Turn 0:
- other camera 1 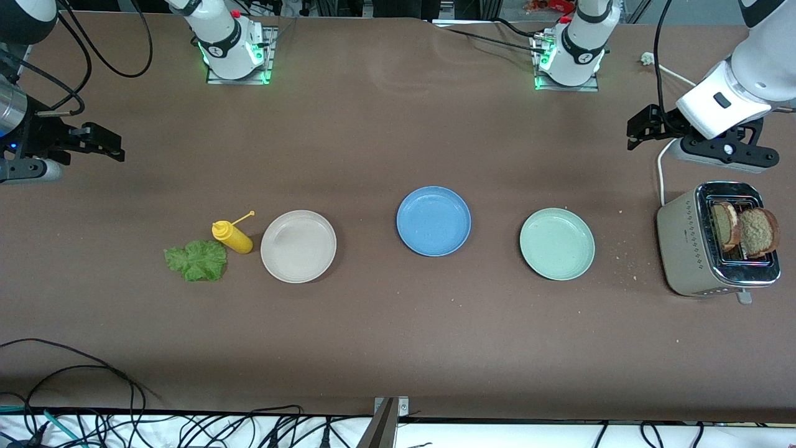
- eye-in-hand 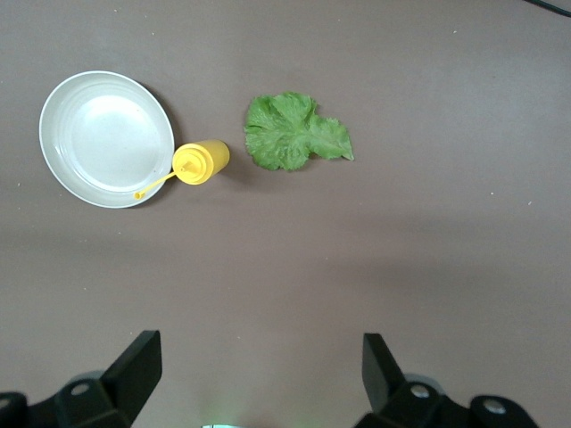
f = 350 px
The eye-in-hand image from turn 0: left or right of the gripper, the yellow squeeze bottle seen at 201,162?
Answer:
Left
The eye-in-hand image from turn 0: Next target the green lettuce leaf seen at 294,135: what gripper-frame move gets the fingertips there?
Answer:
Right 25 millimeters, up 137 millimeters, forward 366 millimeters
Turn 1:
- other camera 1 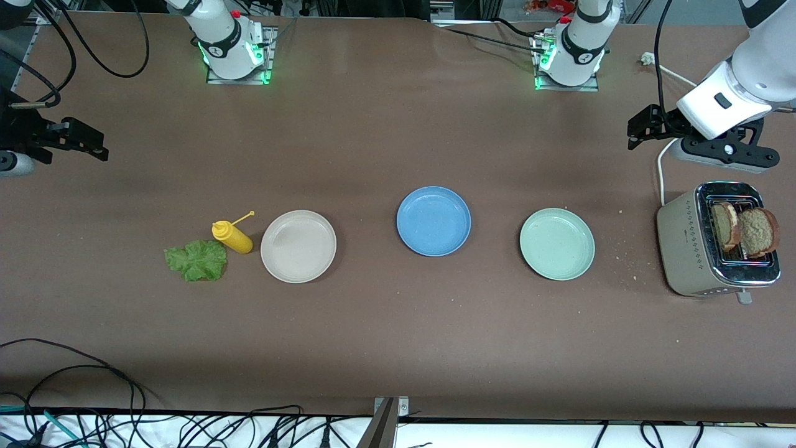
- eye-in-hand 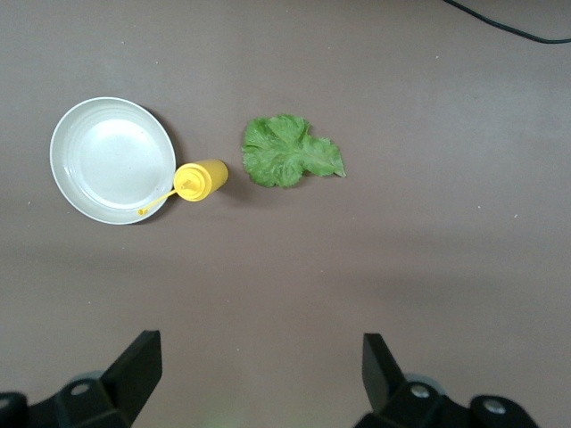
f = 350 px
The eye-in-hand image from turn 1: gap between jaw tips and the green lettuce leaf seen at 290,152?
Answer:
411 millimeters
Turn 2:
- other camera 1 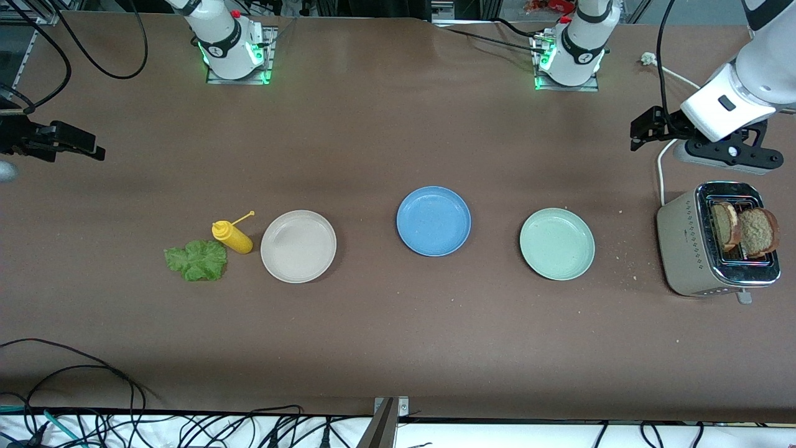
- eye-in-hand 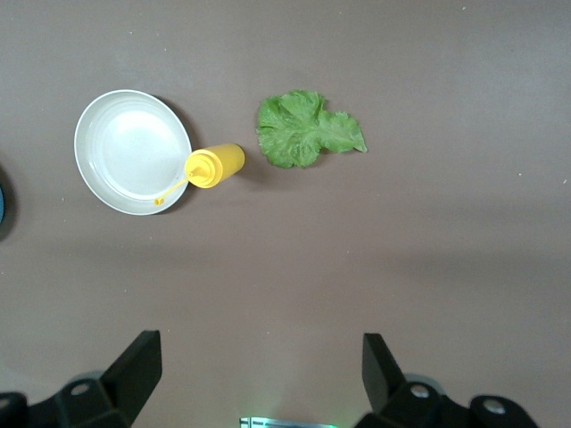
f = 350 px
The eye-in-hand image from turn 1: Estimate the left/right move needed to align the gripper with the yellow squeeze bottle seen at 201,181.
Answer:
Left 92 millimeters
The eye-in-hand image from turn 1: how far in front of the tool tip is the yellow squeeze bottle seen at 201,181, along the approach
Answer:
266 millimeters
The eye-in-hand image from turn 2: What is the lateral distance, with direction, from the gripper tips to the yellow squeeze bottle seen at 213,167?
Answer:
Left 75 millimeters
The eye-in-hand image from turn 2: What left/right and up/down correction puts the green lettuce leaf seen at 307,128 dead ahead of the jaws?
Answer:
Right 44 millimeters, up 148 millimeters
